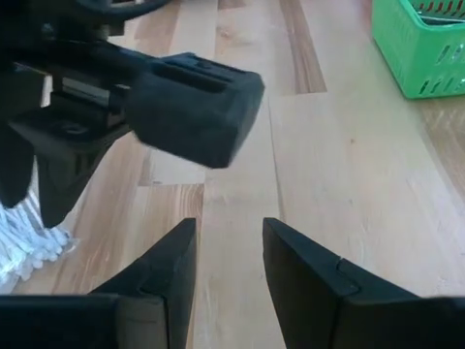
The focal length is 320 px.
teleop check: sideways distance from claw to the green tray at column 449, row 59 in cm? Round it.
right by 13 centimetres
From the fingertips, how far forward (along the gripper axis) is the green tray in cm? Round it.
10 centimetres
up or down in the cam view to aim at the green tray
up
